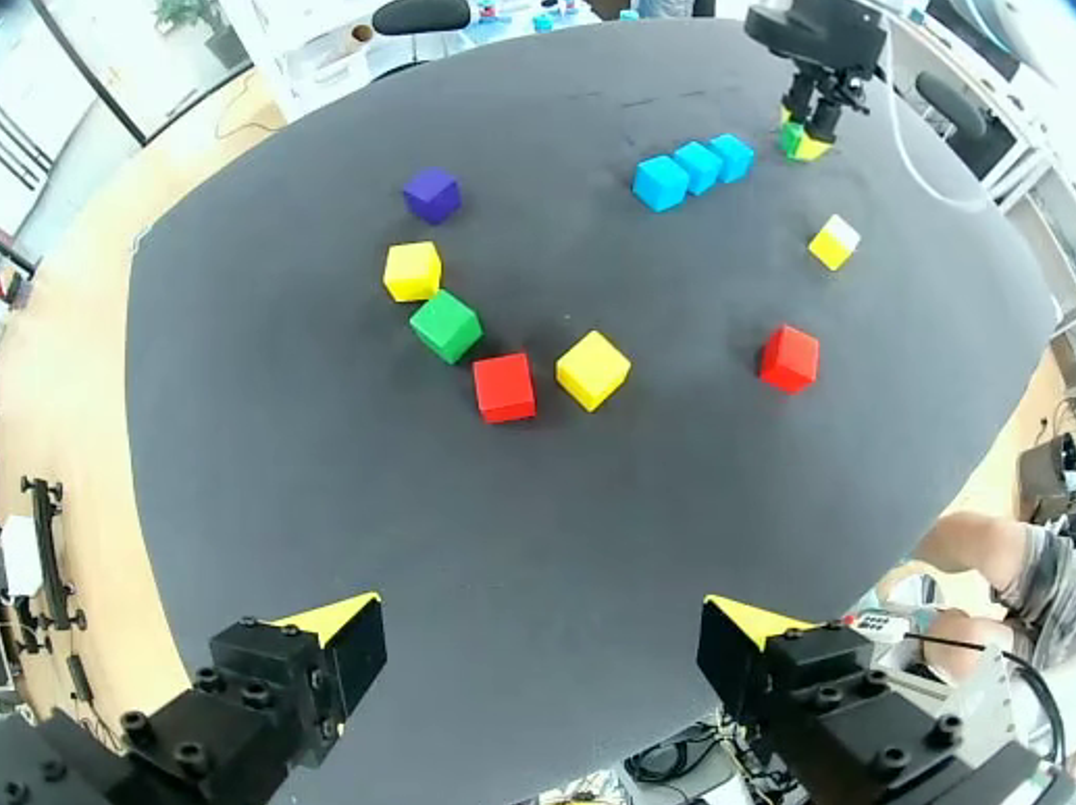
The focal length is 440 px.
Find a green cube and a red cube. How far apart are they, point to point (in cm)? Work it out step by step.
Green cube: pixel (444, 323), depth ≈ 25.0 cm
Red cube: pixel (504, 385), depth ≈ 24.0 cm
Offset in the image plane ≈ 5.4 cm
Depth offset = 25.0 − 24.0 = 1.0 cm
Straight-line distance = √(offset in the image plane² + depth offset²) = √(5.4² + 1.0²) = 5.5 cm
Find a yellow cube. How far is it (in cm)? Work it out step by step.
Location: (592, 369)
Edges: (570, 392), (614, 348)
Apparent size = √((614 − 570)² + (392 − 348)²) = 62 px
Physical size ≈ 3.6 cm
Distance from the camera = focal length × physical size / apparent size = 440 × 3.6 / 62 = 25.5 cm
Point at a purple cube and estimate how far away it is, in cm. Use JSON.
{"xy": [433, 192], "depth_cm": 27.6}
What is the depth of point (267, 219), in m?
0.32
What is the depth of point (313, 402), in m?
0.28
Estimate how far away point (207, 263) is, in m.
0.31
